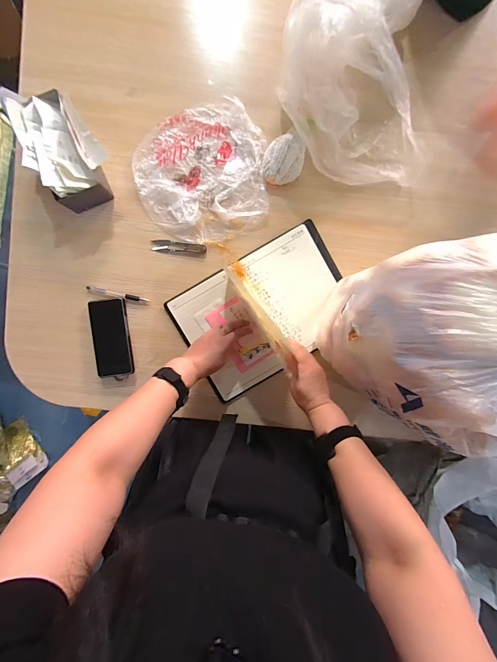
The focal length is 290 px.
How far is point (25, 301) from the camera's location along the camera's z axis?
0.62 metres

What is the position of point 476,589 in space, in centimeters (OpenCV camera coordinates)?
(66.7, 75.7, 85.5)

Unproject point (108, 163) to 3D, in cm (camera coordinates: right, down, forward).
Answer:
(-29.3, -35.2, 61.3)

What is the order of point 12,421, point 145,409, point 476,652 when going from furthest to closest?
point 12,421 → point 145,409 → point 476,652

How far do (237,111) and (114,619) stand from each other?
77.1 cm

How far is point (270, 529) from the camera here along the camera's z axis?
34.9cm

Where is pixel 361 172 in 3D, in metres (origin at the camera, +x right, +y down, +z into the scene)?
(0.237, -0.334, 0.613)

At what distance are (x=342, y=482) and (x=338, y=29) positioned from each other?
2.394 ft

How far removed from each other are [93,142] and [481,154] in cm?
82.8

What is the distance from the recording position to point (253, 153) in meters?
0.61

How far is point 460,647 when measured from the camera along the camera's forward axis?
232mm

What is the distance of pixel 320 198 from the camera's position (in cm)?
62.4

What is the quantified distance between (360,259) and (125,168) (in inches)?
21.16

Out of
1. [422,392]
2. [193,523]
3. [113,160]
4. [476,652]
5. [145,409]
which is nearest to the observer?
[476,652]

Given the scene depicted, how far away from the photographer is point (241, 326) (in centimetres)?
58.0

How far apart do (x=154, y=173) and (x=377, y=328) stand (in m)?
0.54

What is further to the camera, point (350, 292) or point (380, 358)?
point (350, 292)

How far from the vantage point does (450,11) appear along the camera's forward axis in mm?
626

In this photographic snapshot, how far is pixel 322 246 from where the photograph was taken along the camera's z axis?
0.64m

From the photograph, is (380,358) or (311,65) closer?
(380,358)

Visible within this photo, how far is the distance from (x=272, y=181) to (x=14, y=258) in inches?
22.06

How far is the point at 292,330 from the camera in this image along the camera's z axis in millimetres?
641

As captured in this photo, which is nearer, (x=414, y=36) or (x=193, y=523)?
(x=193, y=523)
